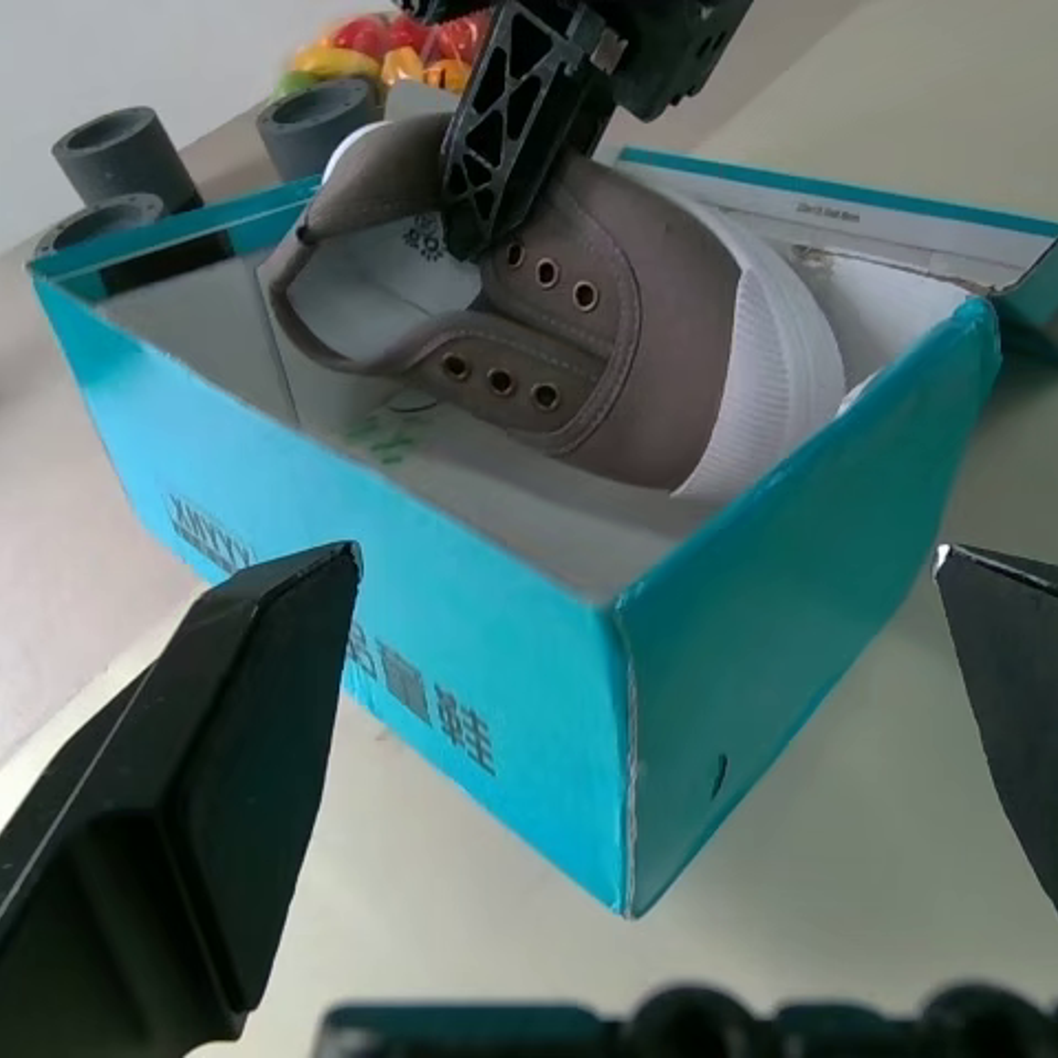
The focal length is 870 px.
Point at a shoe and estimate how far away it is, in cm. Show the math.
Pixel: (638, 340)
Edges: (511, 435), (617, 174)
Size in pixels = sqrt((617 - 511)**2 + (435 - 174)**2) = 282 px
True size ~ 7.0 cm
Distance from the camera = focal length * true size / size in pixels = 870 * 7.0 / 282 = 21.6 cm
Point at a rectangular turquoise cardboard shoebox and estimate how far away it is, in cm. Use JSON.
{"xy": [600, 651], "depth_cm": 12.5}
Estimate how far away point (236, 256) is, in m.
0.25
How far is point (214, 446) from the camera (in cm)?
19.0
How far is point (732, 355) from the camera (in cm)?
20.0
